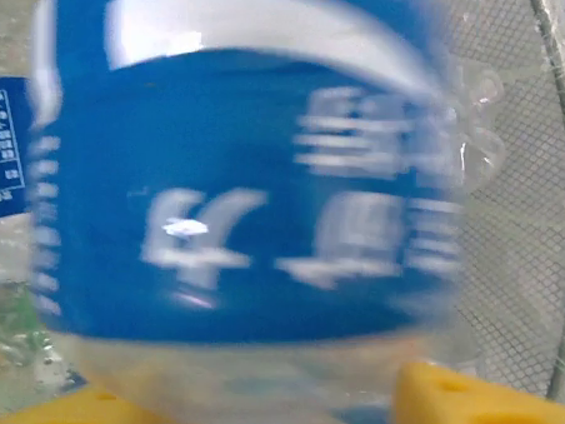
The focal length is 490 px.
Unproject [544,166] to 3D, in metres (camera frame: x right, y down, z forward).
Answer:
(0.112, -0.019, 0.209)

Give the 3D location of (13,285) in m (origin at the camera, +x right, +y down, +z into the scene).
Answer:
(-0.071, 0.020, 0.128)

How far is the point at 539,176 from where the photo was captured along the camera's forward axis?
210mm

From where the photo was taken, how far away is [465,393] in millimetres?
77

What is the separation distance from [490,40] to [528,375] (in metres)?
0.14

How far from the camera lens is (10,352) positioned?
0.426 ft

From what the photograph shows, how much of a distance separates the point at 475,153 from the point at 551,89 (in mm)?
40

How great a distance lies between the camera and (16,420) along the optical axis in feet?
0.23

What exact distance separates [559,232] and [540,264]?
0.02 m

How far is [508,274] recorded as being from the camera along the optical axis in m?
0.21

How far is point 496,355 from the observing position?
0.19 meters

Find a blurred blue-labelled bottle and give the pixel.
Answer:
(253,204)

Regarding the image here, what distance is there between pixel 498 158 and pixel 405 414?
0.17 meters

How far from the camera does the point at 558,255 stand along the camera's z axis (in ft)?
0.66

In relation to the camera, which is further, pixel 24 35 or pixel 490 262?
pixel 490 262

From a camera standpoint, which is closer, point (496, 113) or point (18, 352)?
point (18, 352)

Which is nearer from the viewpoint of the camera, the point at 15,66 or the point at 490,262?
the point at 15,66

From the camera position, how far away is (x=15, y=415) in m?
0.07
